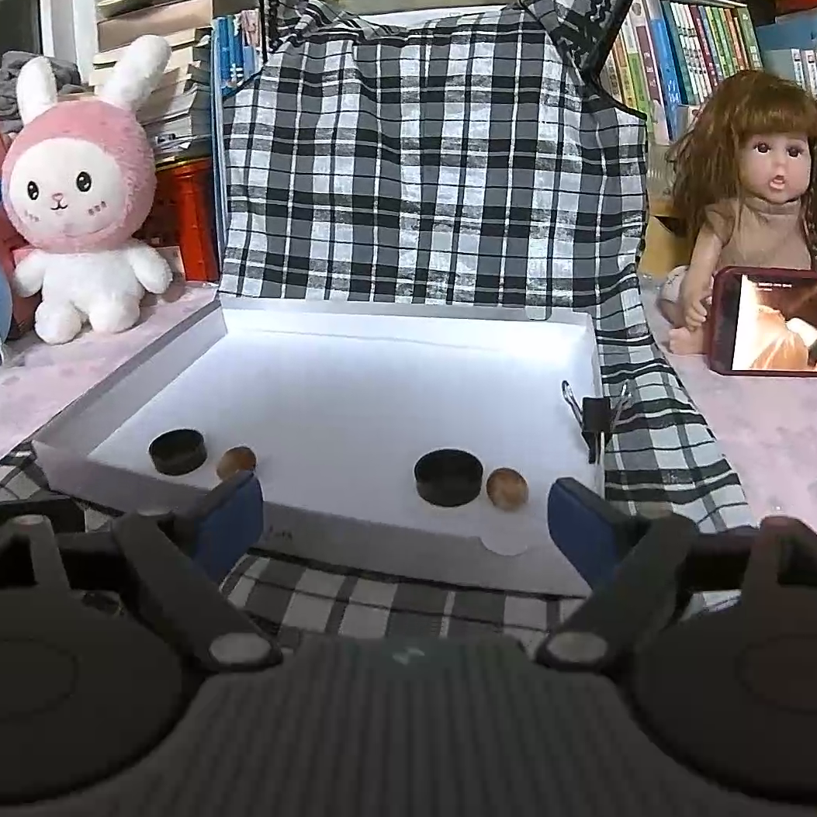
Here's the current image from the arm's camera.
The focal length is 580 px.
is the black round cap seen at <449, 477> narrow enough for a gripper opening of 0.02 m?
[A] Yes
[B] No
[B]
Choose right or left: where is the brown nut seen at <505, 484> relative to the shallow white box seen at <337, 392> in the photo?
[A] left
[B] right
[B]
